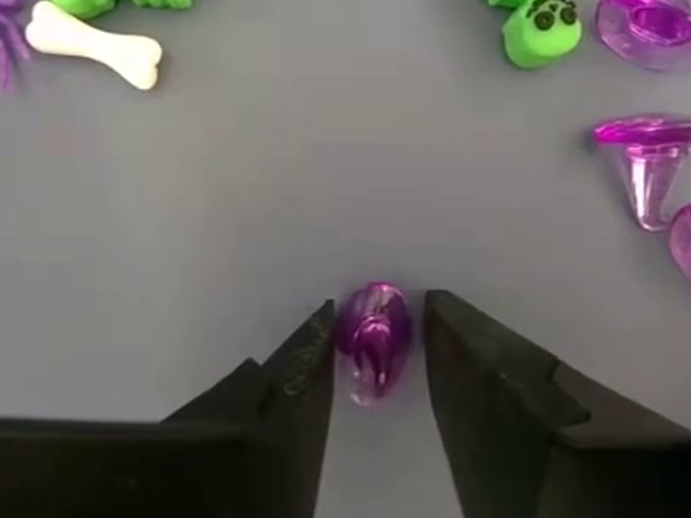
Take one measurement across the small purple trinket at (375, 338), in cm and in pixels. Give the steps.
Physical size ≈ 2.0 cm
Edge pixels: (362, 289), (389, 389)
Apparent size = √((389 - 362)² + (389 - 289)²) = 104 px
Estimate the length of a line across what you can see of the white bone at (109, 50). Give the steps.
Physical size ≈ 2.4 cm
Edge pixels: (31, 22), (157, 68)
Apparent size = √((157 - 31)² + (68 - 22)²) = 134 px
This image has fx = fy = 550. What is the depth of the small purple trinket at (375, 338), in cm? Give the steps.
Distance from the camera = focal length × physical size / apparent size = 550 × 2.0 / 104 = 10.6 cm
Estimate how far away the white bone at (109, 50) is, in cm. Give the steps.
Distance from the camera = focal length × physical size / apparent size = 550 × 2.4 / 134 = 9.9 cm
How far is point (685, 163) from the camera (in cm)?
10.7
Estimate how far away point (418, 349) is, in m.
0.11
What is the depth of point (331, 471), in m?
0.11
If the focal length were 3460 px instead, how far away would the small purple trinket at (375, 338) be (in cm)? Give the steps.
Distance from the camera = focal length × physical size / apparent size = 3460 × 2.0 / 104 = 66.5 cm
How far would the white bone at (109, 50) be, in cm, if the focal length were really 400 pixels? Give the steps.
Distance from the camera = focal length × physical size / apparent size = 400 × 2.4 / 134 = 7.2 cm
